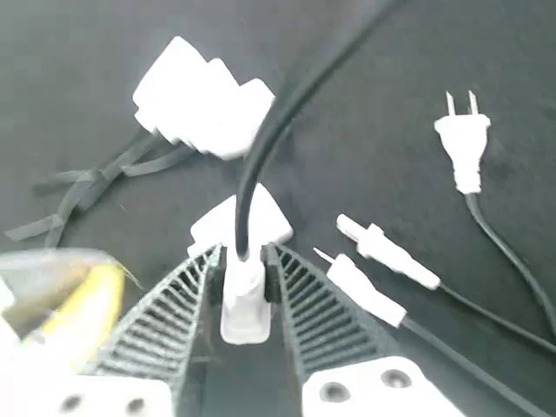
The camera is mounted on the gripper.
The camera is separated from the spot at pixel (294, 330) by 3.7 inches.
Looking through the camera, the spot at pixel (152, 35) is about 11.5 inches away.
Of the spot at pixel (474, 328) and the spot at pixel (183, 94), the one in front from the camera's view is the spot at pixel (474, 328).
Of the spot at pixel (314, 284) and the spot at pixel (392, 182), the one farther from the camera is the spot at pixel (392, 182).
